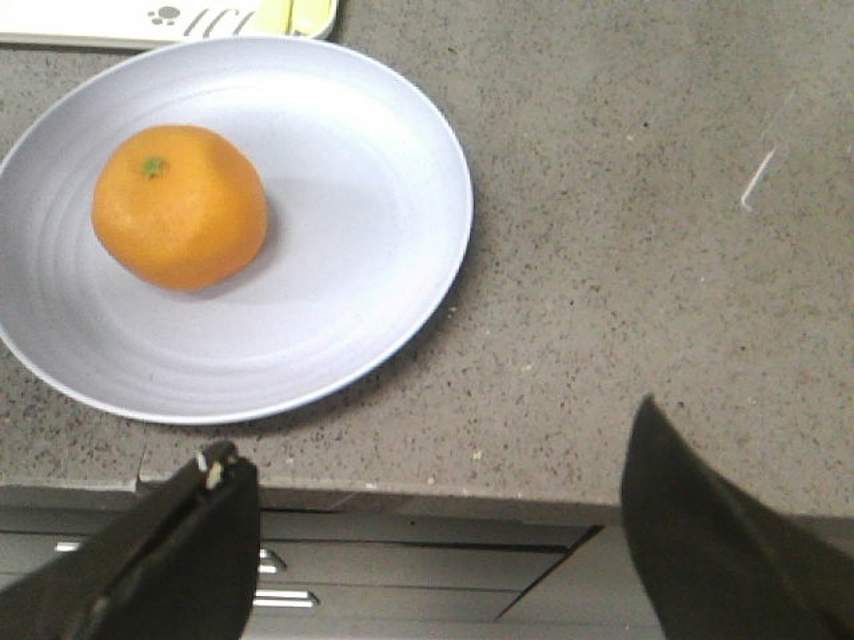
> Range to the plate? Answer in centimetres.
Estimated at 35.5 centimeters.
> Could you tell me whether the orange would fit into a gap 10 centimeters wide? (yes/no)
Yes
